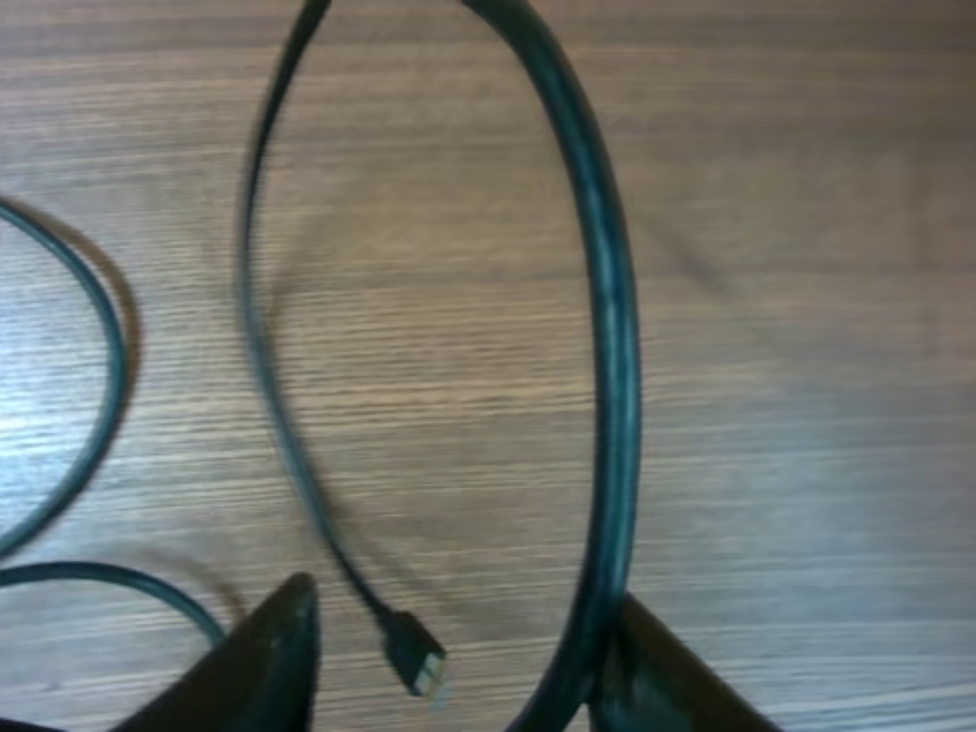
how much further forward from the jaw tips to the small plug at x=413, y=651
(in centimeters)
9.8
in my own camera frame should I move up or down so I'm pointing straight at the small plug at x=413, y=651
down
